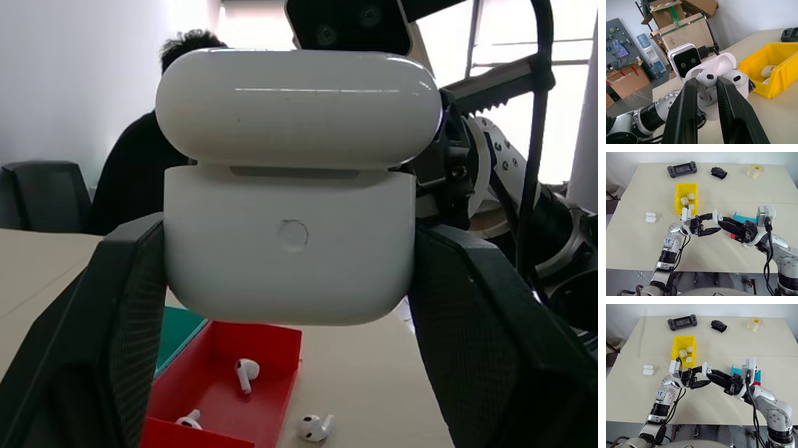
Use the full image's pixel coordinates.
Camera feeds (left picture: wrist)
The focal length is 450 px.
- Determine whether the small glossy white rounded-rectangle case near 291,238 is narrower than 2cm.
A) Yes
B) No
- B) No
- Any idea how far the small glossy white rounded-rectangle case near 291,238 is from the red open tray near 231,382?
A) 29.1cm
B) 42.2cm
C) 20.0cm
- A) 29.1cm
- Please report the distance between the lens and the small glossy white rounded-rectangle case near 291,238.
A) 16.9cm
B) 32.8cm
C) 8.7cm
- C) 8.7cm
